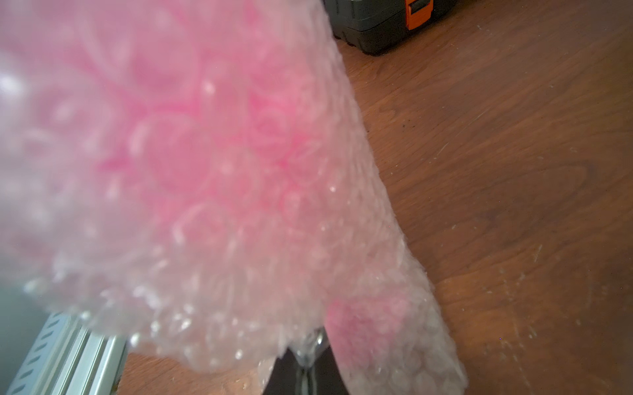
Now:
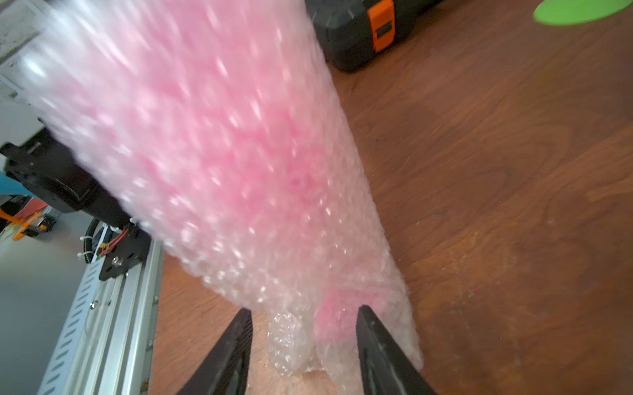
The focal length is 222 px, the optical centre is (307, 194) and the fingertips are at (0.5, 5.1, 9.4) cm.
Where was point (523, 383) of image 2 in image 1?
out of view
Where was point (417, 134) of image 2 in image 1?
[456, 119]
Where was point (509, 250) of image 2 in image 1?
[596, 275]
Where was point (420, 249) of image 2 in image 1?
[455, 262]
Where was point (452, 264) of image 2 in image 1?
[503, 286]
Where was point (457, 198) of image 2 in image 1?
[511, 198]
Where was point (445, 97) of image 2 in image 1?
[496, 77]
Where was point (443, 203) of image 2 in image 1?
[490, 204]
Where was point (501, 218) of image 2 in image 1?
[581, 229]
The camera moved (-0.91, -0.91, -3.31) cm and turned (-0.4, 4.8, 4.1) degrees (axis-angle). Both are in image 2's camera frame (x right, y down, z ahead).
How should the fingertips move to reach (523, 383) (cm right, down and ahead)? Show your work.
Match in image 1: out of view, so can't triangulate
Estimated depth ≈ 10.7 cm
Right of the camera ≈ 10.5 cm
Down from the camera ≈ 8.5 cm
Offset = (right, down, depth) - fingertips = (10.5, 8.5, 10.7) - (0.5, 5.1, 9.4) = (10.0, 3.4, 1.3) cm
Is that point where the fingertips would close? no
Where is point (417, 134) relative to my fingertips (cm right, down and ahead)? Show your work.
Match in image 1: (456, 119)
Lens distortion: small
With the camera's turn undone = (456, 119) rotated by (0.4, -4.8, -4.1) degrees = (425, 112)
Disparity in y = 112 - 134 = -22 px
Pixels from centre = 112 - 194 = -82 px
Depth = (focal length * move down - pixels from centre * move ahead) / disparity = (222 * (-0.91) - (-82) * (-3.31)) / (-22) = (-202.02 - 271.42) / (-22) = -473.44 / (-22) = 21.5 cm
Right of the camera ≈ 10.7 cm
Down from the camera ≈ -5.5 cm
Offset = (right, down, depth) - fingertips = (10.7, -5.5, 21.5) - (0.5, 5.1, 9.4) = (10.2, -10.6, 12.1) cm
Is that point where the fingertips would close? no
